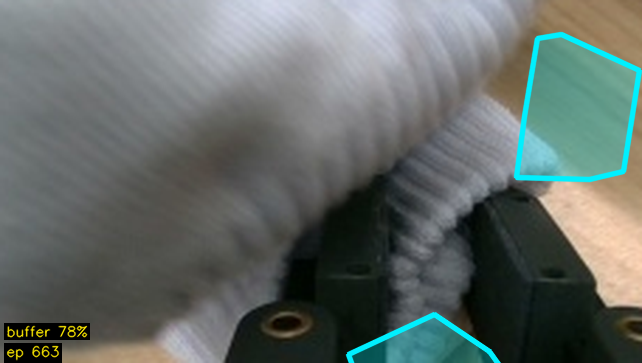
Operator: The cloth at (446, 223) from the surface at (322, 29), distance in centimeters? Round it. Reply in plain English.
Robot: About 4 cm apart.
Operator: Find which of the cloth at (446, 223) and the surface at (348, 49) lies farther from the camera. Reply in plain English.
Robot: The cloth at (446, 223) is further away.
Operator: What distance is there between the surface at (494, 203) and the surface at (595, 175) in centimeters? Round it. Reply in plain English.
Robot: That's roughly 4 cm.
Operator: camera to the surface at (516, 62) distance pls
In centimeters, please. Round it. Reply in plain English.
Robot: Approximately 14 cm.
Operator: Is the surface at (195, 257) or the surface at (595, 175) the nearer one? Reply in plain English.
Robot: I'd say the surface at (195, 257).
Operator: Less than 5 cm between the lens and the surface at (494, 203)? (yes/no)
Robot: No.
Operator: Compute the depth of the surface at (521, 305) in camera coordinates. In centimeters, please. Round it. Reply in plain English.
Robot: Its depth is about 7 cm.
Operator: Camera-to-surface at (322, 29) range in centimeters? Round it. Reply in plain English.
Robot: It's about 7 cm away.
